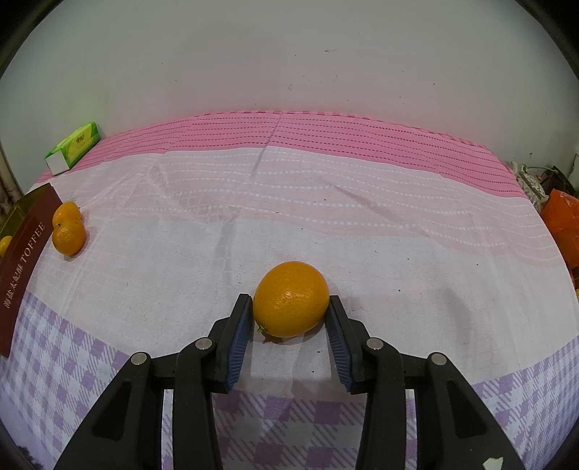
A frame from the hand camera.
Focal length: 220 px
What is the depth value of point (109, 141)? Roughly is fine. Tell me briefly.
Approximately 327 mm.
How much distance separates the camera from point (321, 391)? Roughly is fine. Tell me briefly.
It's roughly 93 mm from the lens.
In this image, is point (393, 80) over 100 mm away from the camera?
yep
